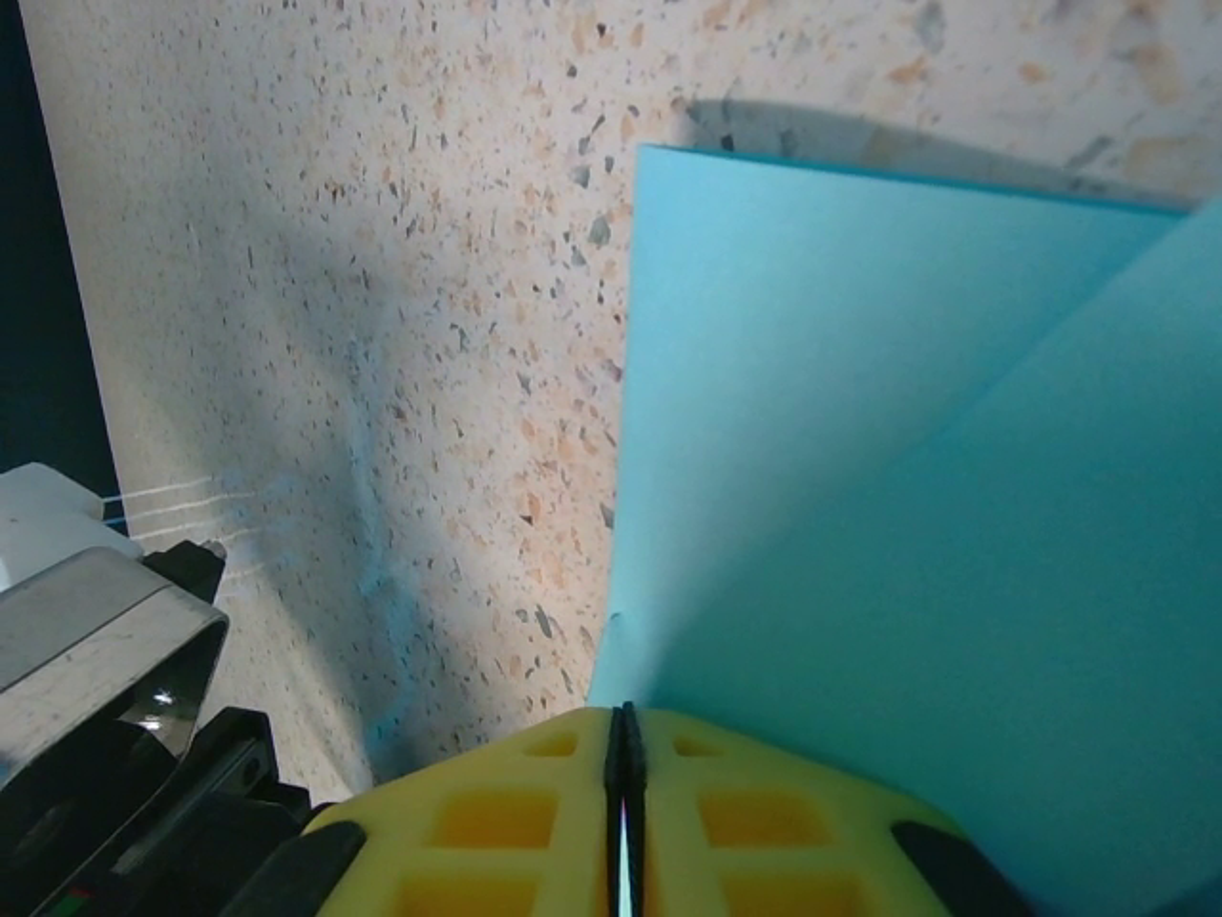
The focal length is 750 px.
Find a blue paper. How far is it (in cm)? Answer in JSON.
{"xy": [919, 511], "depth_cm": 6.0}
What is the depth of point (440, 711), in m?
0.15
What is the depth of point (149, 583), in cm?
11.1
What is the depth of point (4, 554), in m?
0.11
